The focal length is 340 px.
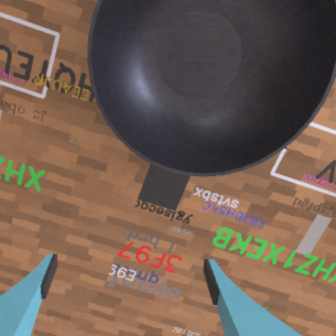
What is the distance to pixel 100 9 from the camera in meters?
0.237

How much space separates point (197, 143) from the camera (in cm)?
31.0

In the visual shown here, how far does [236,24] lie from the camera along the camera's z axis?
303 millimetres

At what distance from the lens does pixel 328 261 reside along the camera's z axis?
1.308 ft

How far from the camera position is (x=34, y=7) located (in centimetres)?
28.7

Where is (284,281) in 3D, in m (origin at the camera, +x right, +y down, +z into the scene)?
(0.132, 0.131, 0.404)

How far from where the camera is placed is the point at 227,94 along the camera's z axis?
1.054ft

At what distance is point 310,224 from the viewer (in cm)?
38.1

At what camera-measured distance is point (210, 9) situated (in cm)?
29.7

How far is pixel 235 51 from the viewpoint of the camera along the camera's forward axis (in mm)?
310
